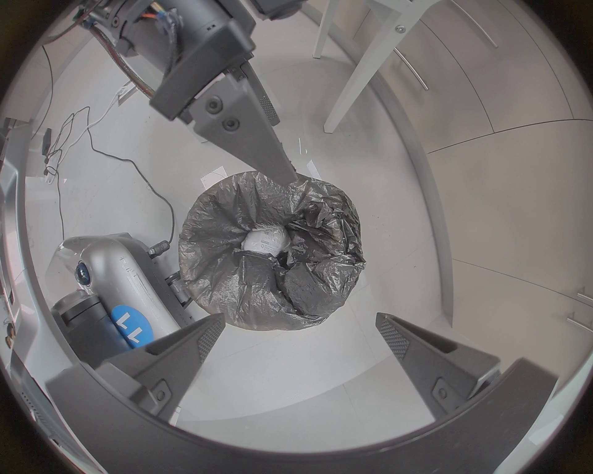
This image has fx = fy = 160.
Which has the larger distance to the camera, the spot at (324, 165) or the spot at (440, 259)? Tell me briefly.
It would be the spot at (440, 259).
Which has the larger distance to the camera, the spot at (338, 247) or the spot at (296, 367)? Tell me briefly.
It would be the spot at (296, 367).
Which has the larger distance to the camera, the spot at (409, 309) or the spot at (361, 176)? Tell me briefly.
It would be the spot at (409, 309).
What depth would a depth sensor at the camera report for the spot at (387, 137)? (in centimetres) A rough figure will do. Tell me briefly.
I'd say 46 cm.
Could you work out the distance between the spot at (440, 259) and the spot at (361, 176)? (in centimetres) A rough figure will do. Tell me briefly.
About 53 cm, straight-line.
